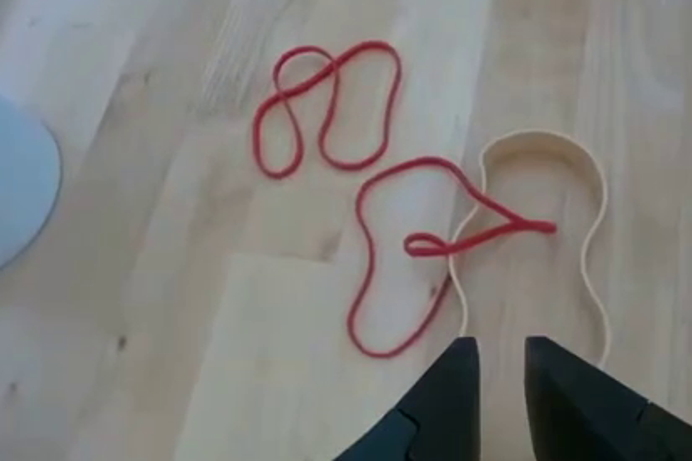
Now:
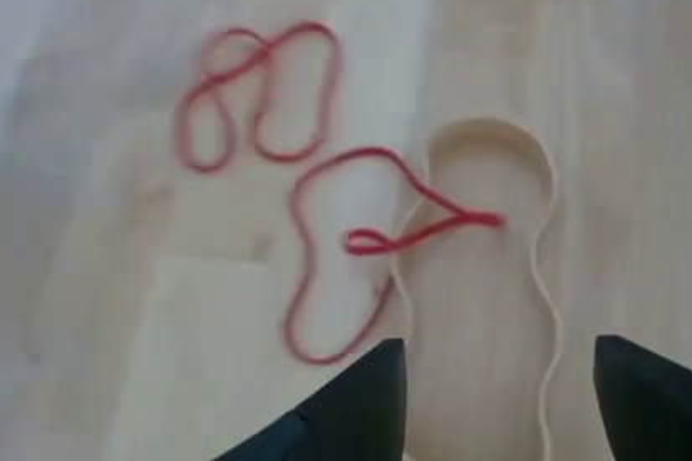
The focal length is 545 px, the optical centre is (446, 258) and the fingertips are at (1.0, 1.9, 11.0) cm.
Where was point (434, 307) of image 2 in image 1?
[487, 307]
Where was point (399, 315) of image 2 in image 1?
[454, 314]
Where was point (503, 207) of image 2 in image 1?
[555, 215]
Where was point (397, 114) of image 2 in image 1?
[456, 128]
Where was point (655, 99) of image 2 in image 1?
out of view
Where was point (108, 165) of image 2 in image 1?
[190, 171]
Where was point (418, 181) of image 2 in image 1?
[475, 190]
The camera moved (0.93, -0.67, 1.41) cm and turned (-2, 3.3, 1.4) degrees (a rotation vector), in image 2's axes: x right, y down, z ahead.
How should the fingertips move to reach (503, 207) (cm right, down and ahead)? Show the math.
In image 1: (555, 215)
Lens distortion: small
Without the rotation = (555, 215) rotated by (2, -3.3, -1.4) degrees = (522, 194)
Shift in x = 522 - 503 = 19 px
Pixels from centre = 522 - 446 = 76 px
Depth = (focal length × move right - pixels from centre × move ahead) / shift = (545 × 0.93 - 76 × 1.41) / 19 = (506.85 - 107.16) / 19 = 399.69 / 19 = 21.0 cm
Right of the camera = (x - centre x) × depth / focal length = (503 - 446) × 21.0 / 545 = 2.2 cm
Down from the camera = (y - centre y) × depth / focal length = (207 - 258) × 21.0 / 545 = -2.0 cm
From the fingertips = (right, down, depth) - fingertips = (2.2, -2.0, 21.0) - (1.0, 1.9, 11.0) = (1.2, -3.9, 10.0) cm
Would closing now pinch that exact spot? no
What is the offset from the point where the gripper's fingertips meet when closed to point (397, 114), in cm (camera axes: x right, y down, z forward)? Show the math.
In image 1: (456, 128)
Lens distortion: small
Without the rotation = (456, 128) rotated by (2, -3.3, -1.4) degrees = (421, 108)
Shift in x = 421 - 397 = 24 px
Pixels from centre = 421 - 446 = -25 px
Depth = (focal length × move right - pixels from centre × move ahead) / shift = (545 × 0.93 - (-25) × 1.41) / 24 = (506.85 - (-35.25)) / 24 = 542.1 / 24 = 22.6 cm
Right of the camera = (x - centre x) × depth / focal length = (397 - 446) × 22.6 / 545 = -2.0 cm
Down from the camera = (y - centre y) × depth / focal length = (114 - 258) × 22.6 / 545 = -6.0 cm
From the fingertips = (right, down, depth) - fingertips = (-2.0, -6.0, 22.6) - (1.0, 1.9, 11.0) = (-3.0, -7.9, 11.6) cm
Would closing now pinch that exact spot? no
